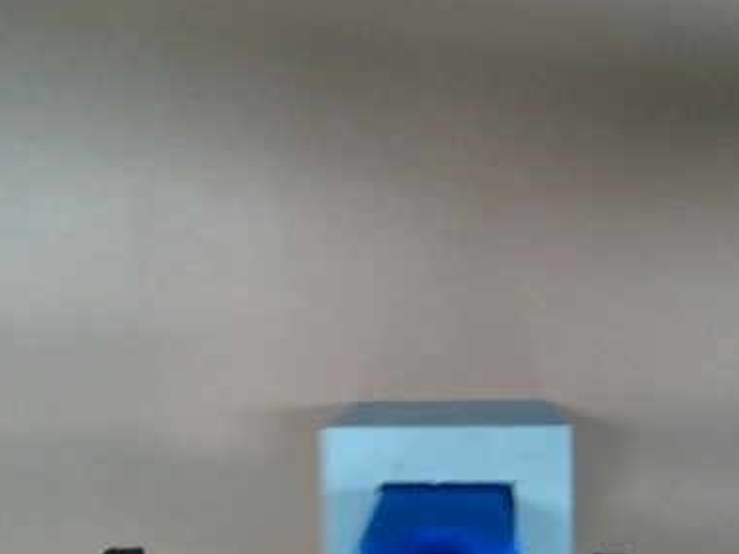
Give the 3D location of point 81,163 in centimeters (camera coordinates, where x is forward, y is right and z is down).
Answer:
(37.9, -14.0, -5.5)

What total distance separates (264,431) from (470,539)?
0.168 metres

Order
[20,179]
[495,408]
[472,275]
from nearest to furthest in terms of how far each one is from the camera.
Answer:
[495,408]
[472,275]
[20,179]

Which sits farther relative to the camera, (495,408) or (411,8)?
(411,8)

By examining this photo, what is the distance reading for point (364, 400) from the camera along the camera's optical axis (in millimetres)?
359

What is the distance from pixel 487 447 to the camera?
276mm

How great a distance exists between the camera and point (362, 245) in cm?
36.2

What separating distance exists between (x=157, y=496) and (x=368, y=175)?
18.4cm

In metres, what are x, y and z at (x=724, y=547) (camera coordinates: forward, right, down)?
(0.336, 0.166, 0.127)

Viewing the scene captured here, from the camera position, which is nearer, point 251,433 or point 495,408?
point 495,408

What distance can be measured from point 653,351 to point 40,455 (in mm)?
299

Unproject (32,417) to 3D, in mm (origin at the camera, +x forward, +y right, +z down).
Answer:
(376, -163, 69)

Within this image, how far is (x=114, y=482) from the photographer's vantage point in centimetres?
37.0

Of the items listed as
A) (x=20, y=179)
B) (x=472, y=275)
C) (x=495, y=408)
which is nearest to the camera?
(x=495, y=408)

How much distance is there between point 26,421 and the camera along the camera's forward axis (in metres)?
0.376

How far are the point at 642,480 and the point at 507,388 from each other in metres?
0.076

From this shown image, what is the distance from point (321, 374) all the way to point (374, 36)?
6.48 inches

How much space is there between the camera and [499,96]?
358 millimetres

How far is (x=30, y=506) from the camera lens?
0.374 meters

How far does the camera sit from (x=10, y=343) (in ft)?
1.244

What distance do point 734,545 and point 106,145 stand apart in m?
0.355

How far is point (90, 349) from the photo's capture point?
37.4cm
